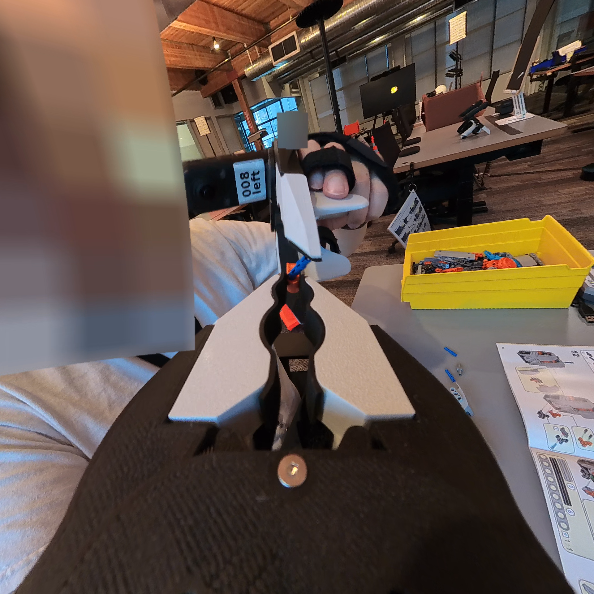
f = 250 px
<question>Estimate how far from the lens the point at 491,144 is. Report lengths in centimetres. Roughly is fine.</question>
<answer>127 cm</answer>
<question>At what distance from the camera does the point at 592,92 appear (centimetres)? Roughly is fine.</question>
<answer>458 cm</answer>
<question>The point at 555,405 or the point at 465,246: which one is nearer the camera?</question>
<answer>The point at 555,405</answer>
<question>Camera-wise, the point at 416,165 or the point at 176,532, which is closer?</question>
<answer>The point at 176,532</answer>
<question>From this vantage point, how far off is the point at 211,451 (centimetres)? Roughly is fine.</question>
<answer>6 cm</answer>
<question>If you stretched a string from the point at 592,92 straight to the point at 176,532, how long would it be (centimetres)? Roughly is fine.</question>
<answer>805 cm</answer>
